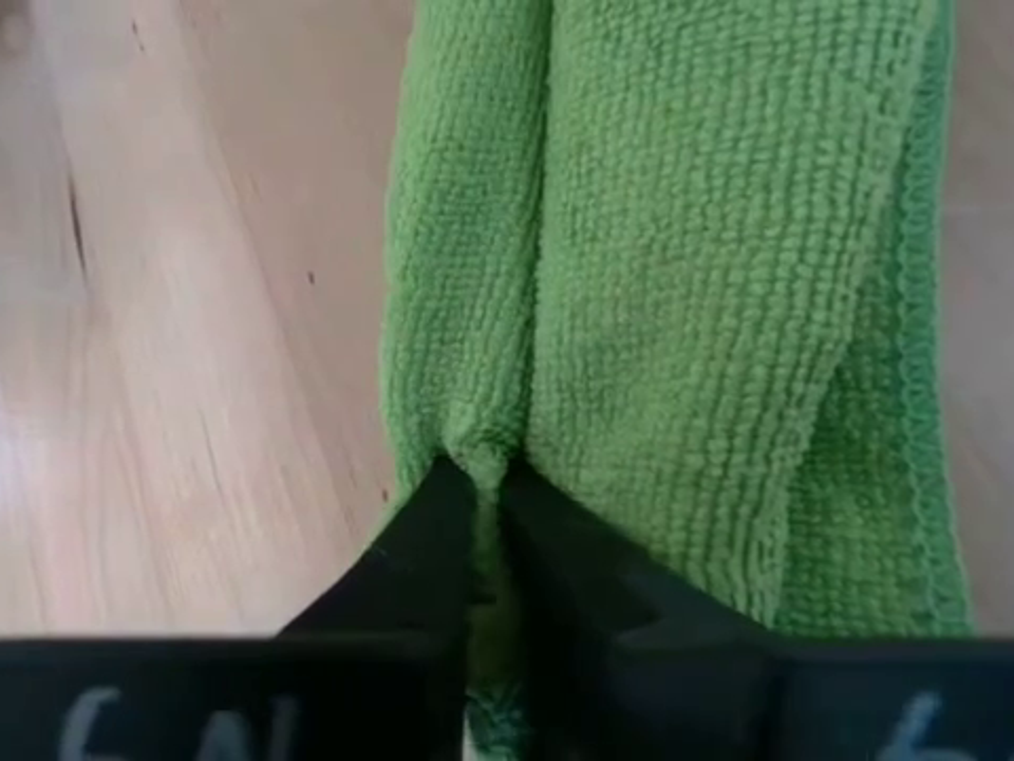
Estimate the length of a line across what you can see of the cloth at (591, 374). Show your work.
Real size ~ 6.9 cm
Opposite edges: (382, 380), (933, 365)
Size in the image = sqrt((933 - 382)**2 + (380 - 365)**2) = 551 px
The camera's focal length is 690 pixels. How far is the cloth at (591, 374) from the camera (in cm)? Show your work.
Distance = focal length * real size / size in the image = 690 * 6.9 / 551 = 8.6 cm
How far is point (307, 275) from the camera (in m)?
0.128
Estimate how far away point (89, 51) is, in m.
0.165
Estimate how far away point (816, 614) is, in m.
0.082
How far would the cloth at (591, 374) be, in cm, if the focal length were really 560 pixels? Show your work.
Distance = focal length * real size / size in the image = 560 * 6.9 / 551 = 7.0 cm
